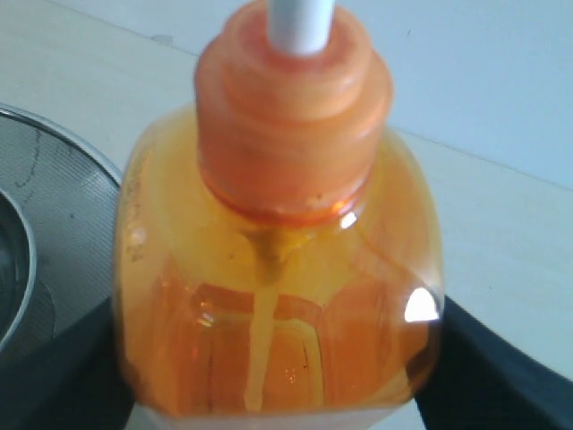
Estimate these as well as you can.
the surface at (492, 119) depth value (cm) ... 43.2
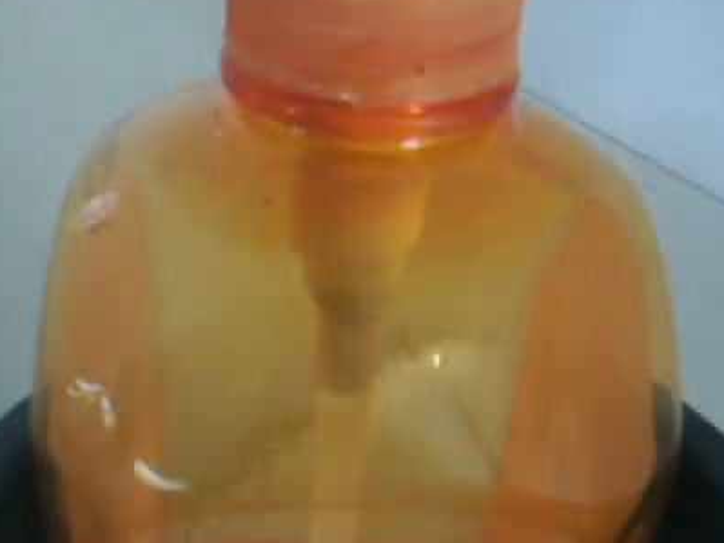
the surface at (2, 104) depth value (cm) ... 48.1
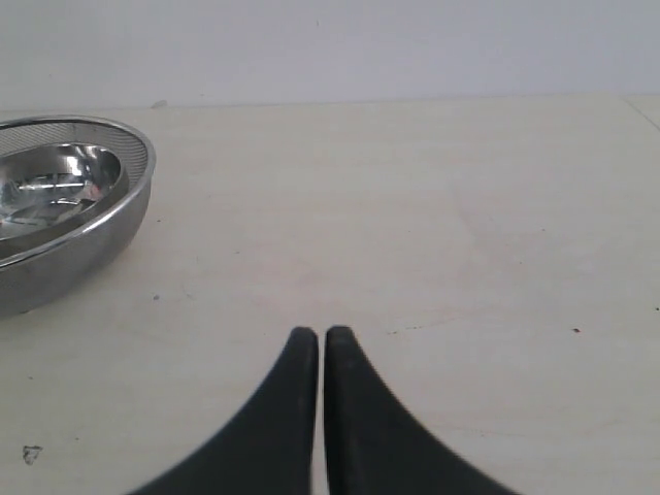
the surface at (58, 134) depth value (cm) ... 45.2
